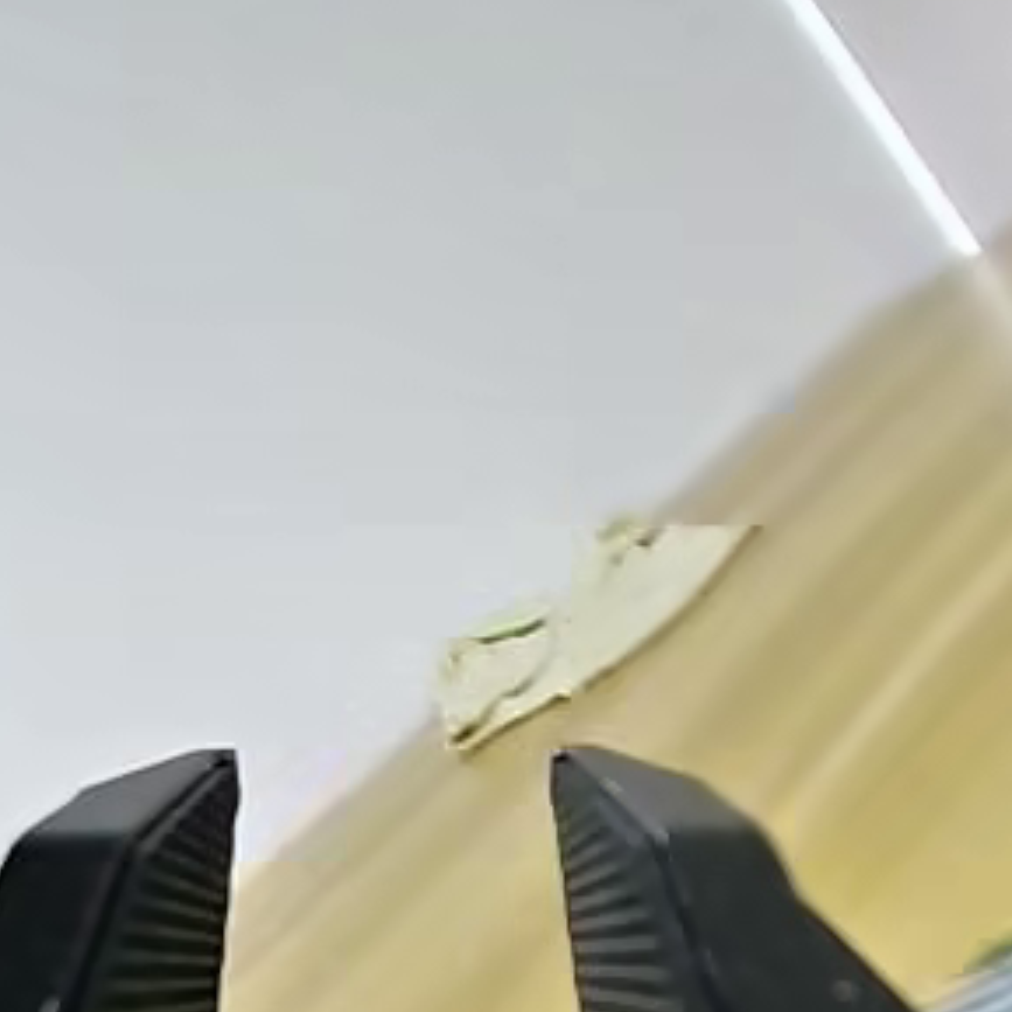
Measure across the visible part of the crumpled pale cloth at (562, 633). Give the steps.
Physical span ≈ 22.2 cm
Endpoints: (440, 726), (705, 525)
Span in pixels = √((705 - 440)² + (726 - 525)²) = 333 px
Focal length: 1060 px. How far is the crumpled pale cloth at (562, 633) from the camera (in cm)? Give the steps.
Distance = focal length × physical span / span in pixels = 1060 × 22.2 / 333 = 70.7 cm
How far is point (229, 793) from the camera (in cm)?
9.1
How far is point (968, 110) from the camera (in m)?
0.842
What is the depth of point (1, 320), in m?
0.642
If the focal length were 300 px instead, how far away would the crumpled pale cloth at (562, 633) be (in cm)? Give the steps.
Distance = focal length × physical span / span in pixels = 300 × 22.2 / 333 = 20.0 cm
